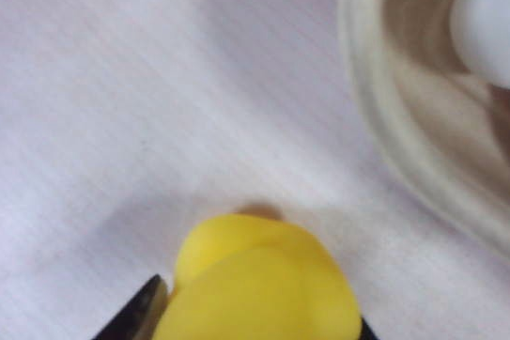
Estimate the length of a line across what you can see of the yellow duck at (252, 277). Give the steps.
True size ~ 3.7 cm
Edges: (175, 277), (343, 277)
Size in pixels = 343 - 175 = 168 px
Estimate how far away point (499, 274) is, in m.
0.120
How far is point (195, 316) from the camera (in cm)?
7.3
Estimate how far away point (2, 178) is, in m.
0.106
